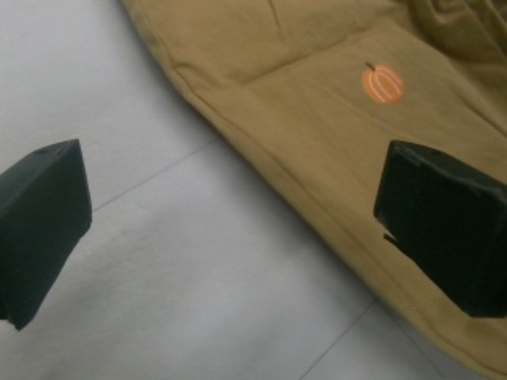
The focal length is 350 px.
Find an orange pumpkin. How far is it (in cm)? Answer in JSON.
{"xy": [382, 84], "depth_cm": 18.4}
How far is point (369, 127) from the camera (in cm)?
17.2
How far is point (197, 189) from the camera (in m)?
0.145
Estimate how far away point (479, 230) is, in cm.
6.6
